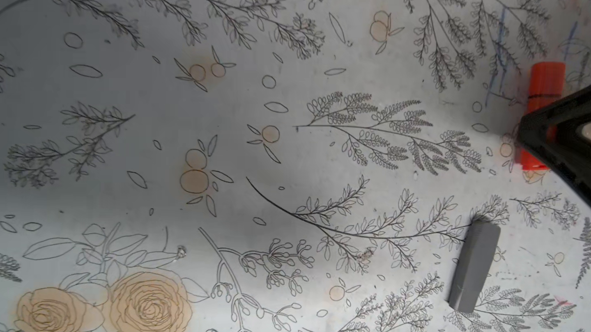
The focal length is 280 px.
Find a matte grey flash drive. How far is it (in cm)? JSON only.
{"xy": [480, 243], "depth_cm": 16.9}
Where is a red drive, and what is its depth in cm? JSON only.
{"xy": [548, 73], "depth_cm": 15.8}
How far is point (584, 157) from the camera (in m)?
0.13
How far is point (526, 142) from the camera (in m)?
0.15
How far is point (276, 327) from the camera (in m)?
0.16
